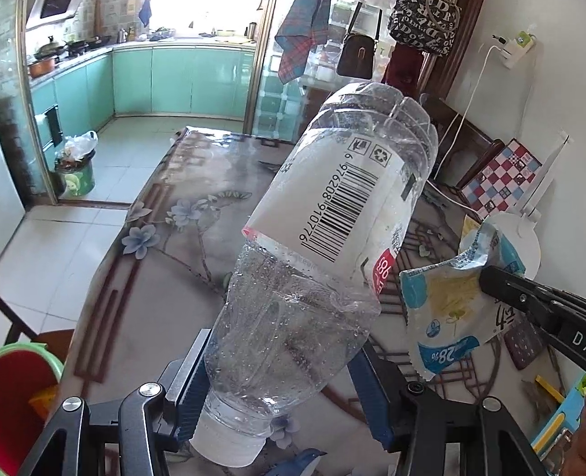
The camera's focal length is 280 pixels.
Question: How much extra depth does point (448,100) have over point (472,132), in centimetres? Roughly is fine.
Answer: 16 centimetres.

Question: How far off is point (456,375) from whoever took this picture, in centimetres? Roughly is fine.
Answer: 32 centimetres.

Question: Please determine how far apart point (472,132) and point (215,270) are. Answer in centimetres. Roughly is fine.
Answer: 90 centimetres.

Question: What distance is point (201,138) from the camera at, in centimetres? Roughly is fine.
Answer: 59 centimetres.

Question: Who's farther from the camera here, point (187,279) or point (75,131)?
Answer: Point (75,131).

